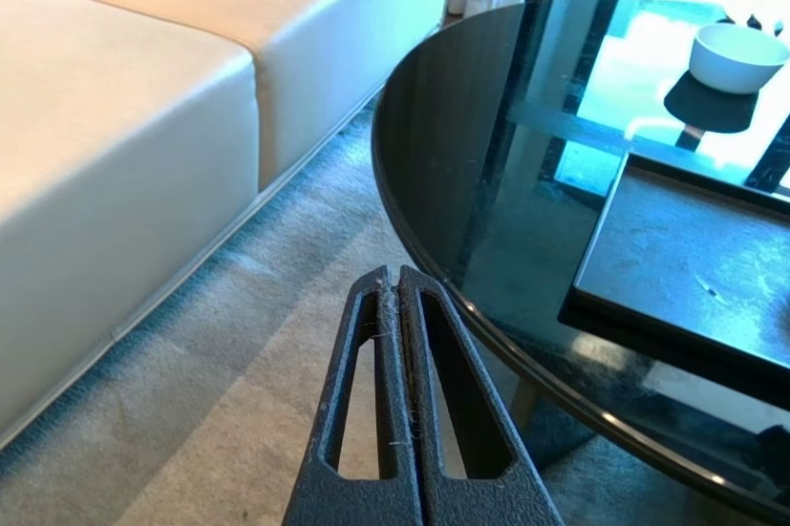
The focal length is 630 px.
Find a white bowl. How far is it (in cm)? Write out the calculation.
Location: (737, 55)
Edge pixels: (693, 46), (776, 71)
Span in the image = sqrt((776 - 693)^2 + (71 - 46)^2) = 87 px
True span ≈ 10.5 cm
Distance = focal length * true span / span in the image = 630 * 10.5 / 87 = 76.0 cm
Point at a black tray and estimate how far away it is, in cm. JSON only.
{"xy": [704, 289], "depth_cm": 54.9}
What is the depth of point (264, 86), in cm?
98.2
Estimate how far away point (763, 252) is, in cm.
58.7
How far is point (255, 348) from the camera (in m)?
1.083
